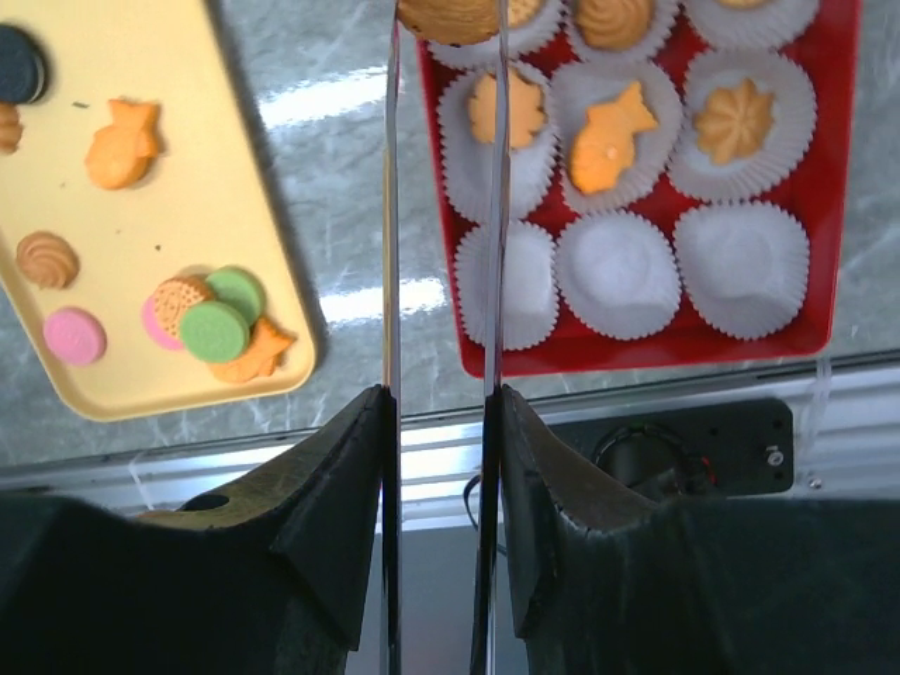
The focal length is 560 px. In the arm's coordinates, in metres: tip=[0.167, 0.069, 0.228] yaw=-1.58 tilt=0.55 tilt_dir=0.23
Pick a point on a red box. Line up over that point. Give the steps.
Red box: at (823, 49)
Going straight down, the gripper lands at: (503, 255)
Gap right in the image ≈ 0.157 m
Gap up in the image ≈ 0.109 m
Image right, in the arm's axes = (cos(yaw), sin(yaw)) = (cos(-1.58), sin(-1.58)) = (-0.009, -1.000)
Image up, in the arm's axes = (-sin(yaw), cos(yaw)) = (1.000, -0.009)
Move = gap right × image right + gap up × image up = 0.157 × (-0.009, -1.000) + 0.109 × (1.000, -0.009) = (0.108, -0.158) m
Target = tip + move = (0.167, 0.069) + (0.108, -0.158) = (0.275, -0.089) m
Length of the move = √(0.108² + (-0.158)²) = 0.191 m
Lined up before the move (within 0.02 m)? 0.191 ≥ 0.02, so no
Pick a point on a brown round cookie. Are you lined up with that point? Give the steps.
Brown round cookie: at (45, 256)
Going straight down, the gripper lands at: (503, 255)
Gap right in the image ≈ -0.324 m
Gap up in the image ≈ -0.009 m
Image right, in the arm's axes = (cos(yaw), sin(yaw)) = (cos(-1.58), sin(-1.58)) = (-0.009, -1.000)
Image up, in the arm's axes = (-sin(yaw), cos(yaw)) = (1.000, -0.009)
Move = gap right × image right + gap up × image up = -0.324 × (-0.009, -1.000) + (-0.009) × (1.000, -0.009) = (-0.006, 0.324) m
Target = tip + move = (0.167, 0.069) + (-0.006, 0.324) = (0.161, 0.393) m
Length of the move = √((-0.006)² + 0.324²) = 0.324 m
Lined up (within 0.02 m)? 0.324 ≥ 0.02, so no
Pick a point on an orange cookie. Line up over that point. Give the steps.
Orange cookie: at (176, 294)
Going straight down, the gripper lands at: (503, 255)
Gap right in the image ≈ -0.221 m
Gap up in the image ≈ -0.031 m
Image right, in the arm's axes = (cos(yaw), sin(yaw)) = (cos(-1.58), sin(-1.58)) = (-0.009, -1.000)
Image up, in the arm's axes = (-sin(yaw), cos(yaw)) = (1.000, -0.009)
Move = gap right × image right + gap up × image up = -0.221 × (-0.009, -1.000) + (-0.031) × (1.000, -0.009) = (-0.029, 0.221) m
Target = tip + move = (0.167, 0.069) + (-0.029, 0.221) = (0.138, 0.290) m
Length of the move = √((-0.029)² + 0.221²) = 0.223 m
Lined up before the move (within 0.02 m)? 0.223 ≥ 0.02, so no
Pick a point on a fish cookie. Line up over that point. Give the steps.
Fish cookie: at (605, 151)
Going straight down, the gripper lands at: (503, 255)
Gap right in the image ≈ 0.055 m
Gap up in the image ≈ 0.061 m
Image right, in the arm's axes = (cos(yaw), sin(yaw)) = (cos(-1.58), sin(-1.58)) = (-0.009, -1.000)
Image up, in the arm's axes = (-sin(yaw), cos(yaw)) = (1.000, -0.009)
Move = gap right × image right + gap up × image up = 0.055 × (-0.009, -1.000) + 0.061 × (1.000, -0.009) = (0.061, -0.056) m
Target = tip + move = (0.167, 0.069) + (0.061, -0.056) = (0.228, 0.013) m
Length of the move = √(0.061² + (-0.056)²) = 0.083 m
Lined up before the move (within 0.02 m)? 0.083 ≥ 0.02, so no
